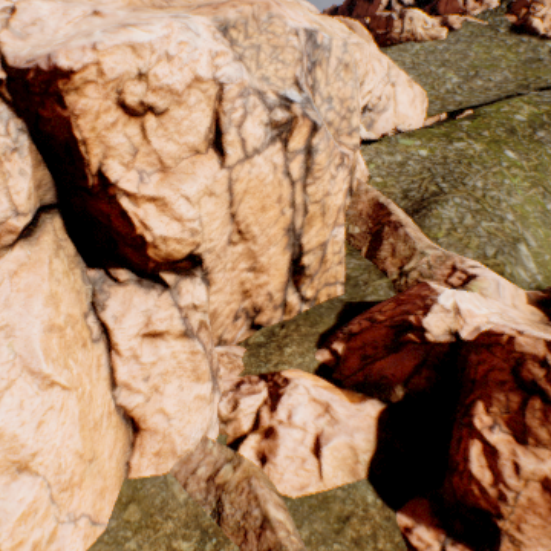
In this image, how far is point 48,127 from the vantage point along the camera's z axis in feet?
53.4

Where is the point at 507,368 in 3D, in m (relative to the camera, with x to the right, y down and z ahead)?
(8.45, 3.34, 20.09)

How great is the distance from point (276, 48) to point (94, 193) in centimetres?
1067

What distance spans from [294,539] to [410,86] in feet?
143

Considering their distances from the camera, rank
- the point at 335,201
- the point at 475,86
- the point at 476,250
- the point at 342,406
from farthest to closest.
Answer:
the point at 475,86, the point at 476,250, the point at 335,201, the point at 342,406

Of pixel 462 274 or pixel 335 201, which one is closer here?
pixel 335 201

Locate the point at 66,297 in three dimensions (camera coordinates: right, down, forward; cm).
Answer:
(-783, 81, 1746)

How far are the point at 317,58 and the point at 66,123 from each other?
43.7 feet

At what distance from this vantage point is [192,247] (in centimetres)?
1901

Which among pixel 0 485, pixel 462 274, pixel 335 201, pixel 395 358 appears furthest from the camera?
pixel 462 274

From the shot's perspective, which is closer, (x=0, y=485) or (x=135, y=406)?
(x=0, y=485)

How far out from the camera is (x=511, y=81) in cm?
6598

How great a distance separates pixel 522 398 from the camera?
19.6 meters

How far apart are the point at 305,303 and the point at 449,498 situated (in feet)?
39.0

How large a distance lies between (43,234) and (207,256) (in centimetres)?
650

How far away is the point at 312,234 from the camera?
25.4 m

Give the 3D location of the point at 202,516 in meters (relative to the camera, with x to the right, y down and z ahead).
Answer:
(-2.64, 8.27, 17.49)

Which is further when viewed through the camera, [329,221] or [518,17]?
[518,17]

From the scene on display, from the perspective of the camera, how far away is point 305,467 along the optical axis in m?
19.5

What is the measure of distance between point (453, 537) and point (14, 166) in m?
19.7

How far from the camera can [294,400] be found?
21.3m

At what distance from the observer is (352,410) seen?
21.8 meters

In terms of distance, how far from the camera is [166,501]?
17.7 metres
